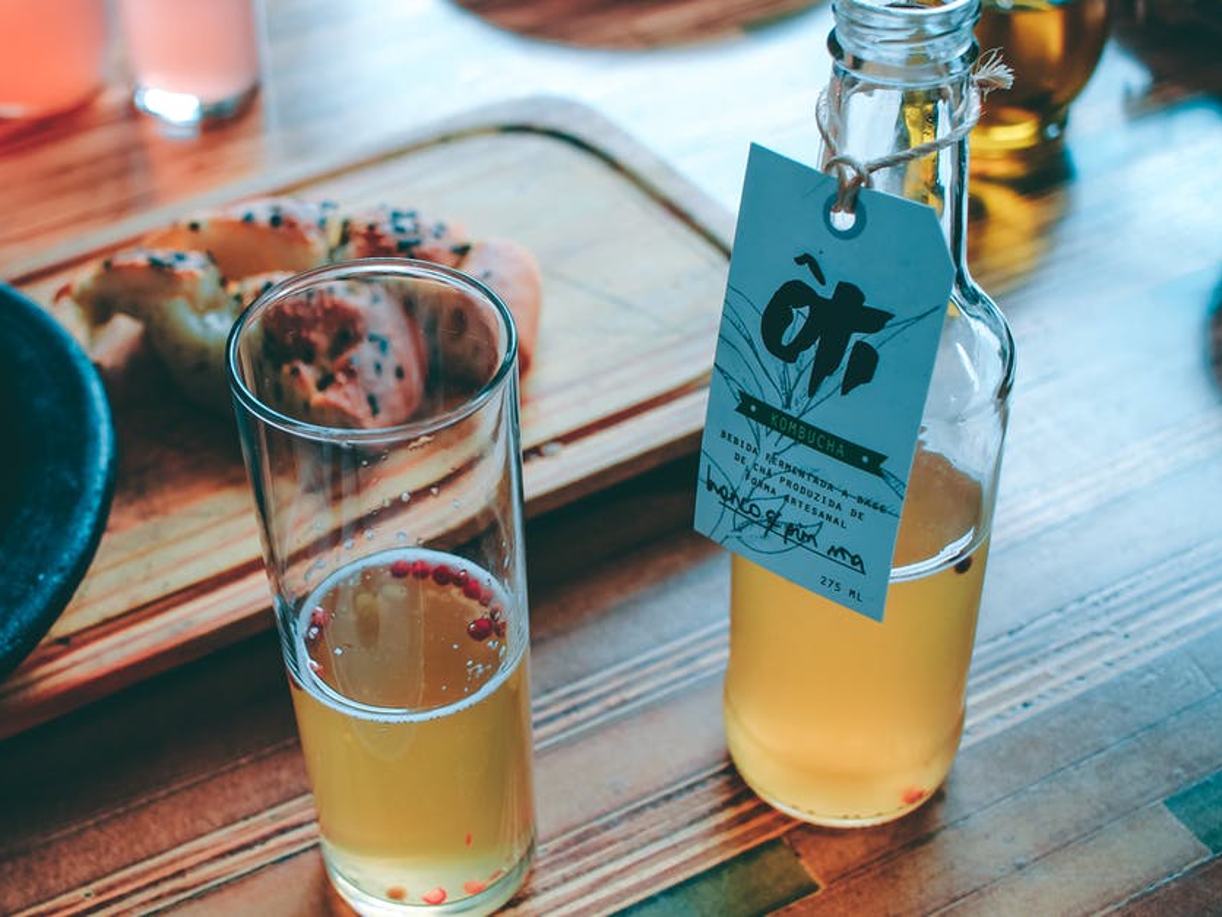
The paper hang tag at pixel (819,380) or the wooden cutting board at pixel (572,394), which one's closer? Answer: The paper hang tag.
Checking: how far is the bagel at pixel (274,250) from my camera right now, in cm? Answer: 66.3cm.
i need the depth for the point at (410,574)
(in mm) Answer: 510mm.
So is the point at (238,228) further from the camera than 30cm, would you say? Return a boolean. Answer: True
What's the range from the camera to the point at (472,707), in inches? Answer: 19.8in.
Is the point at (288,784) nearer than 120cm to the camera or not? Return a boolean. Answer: True
